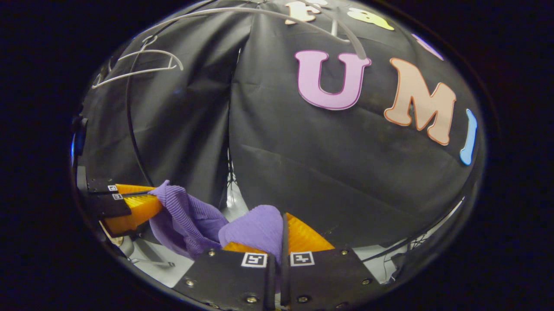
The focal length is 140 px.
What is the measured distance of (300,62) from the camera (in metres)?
0.438

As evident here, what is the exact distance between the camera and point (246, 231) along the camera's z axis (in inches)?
3.73

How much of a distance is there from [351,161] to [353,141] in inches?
3.53

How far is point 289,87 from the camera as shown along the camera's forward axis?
517mm

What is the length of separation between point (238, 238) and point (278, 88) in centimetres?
62.4

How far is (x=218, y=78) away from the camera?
1.717 ft

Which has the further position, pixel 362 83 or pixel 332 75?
pixel 332 75

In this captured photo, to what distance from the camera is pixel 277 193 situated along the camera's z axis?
2.383ft

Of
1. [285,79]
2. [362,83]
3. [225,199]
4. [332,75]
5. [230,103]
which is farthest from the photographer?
[225,199]

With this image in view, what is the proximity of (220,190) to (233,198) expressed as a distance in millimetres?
226

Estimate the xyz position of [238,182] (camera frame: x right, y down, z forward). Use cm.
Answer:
(-25.6, 17.7, 86.2)

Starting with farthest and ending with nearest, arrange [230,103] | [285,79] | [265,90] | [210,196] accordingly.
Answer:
[210,196] > [230,103] > [265,90] > [285,79]

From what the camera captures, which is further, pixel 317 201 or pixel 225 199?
pixel 225 199

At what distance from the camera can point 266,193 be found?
0.766m

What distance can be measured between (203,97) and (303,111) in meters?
0.464

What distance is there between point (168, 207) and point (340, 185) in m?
0.587

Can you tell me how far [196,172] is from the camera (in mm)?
686

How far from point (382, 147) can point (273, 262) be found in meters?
0.529

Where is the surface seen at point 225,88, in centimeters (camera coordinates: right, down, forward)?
(-27.6, -42.1, 59.7)

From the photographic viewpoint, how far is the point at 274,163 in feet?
2.181

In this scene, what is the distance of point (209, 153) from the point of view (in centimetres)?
69.3

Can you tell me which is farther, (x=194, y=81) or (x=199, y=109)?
(x=199, y=109)

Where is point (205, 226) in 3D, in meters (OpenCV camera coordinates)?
(-0.083, 0.088, 0.125)
